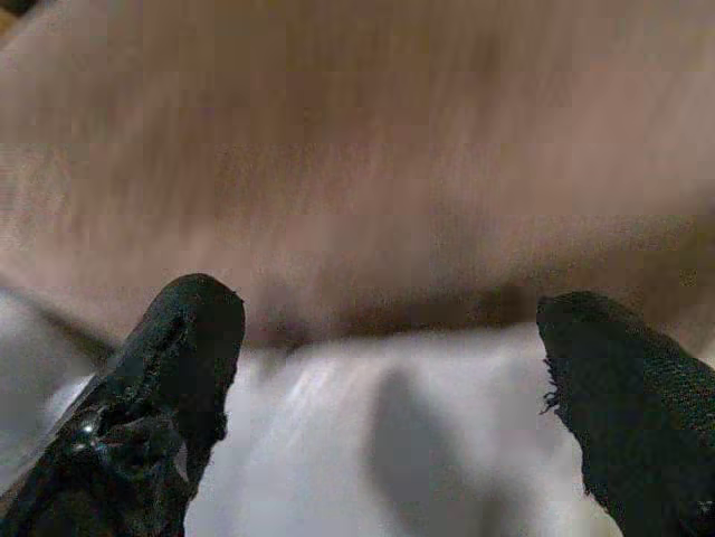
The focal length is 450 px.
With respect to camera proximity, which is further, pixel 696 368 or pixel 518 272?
pixel 518 272

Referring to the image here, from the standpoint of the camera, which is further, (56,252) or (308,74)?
(56,252)

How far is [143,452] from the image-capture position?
0.062 m

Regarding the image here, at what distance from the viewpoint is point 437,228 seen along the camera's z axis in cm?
14.6

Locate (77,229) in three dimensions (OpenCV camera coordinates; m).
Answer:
(-0.126, -0.016, 0.206)

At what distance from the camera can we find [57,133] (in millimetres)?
209

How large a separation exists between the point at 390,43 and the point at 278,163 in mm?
58

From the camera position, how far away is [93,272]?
8.02 inches

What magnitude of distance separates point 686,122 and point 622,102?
1.8cm

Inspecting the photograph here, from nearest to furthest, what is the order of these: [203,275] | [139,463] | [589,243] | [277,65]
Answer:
[139,463] → [203,275] → [589,243] → [277,65]

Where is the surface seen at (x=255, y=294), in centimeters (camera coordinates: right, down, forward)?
(-3.7, 1.1, 16.8)

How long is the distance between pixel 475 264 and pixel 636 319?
0.217 feet

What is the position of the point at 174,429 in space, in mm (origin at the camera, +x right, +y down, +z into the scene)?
(-27, 24, 67)

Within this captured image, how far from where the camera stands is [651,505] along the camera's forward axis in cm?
6.6

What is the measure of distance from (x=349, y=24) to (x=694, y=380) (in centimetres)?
15.5

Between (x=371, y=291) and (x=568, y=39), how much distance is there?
0.103m

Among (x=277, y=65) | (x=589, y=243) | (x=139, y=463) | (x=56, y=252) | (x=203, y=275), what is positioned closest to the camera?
(x=139, y=463)

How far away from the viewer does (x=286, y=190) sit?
161mm

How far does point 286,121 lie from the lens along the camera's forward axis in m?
0.166

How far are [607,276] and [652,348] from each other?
0.081 m

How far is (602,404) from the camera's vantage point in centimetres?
7.8

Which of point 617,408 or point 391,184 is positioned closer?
point 617,408

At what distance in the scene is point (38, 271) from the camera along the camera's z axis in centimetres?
22.4
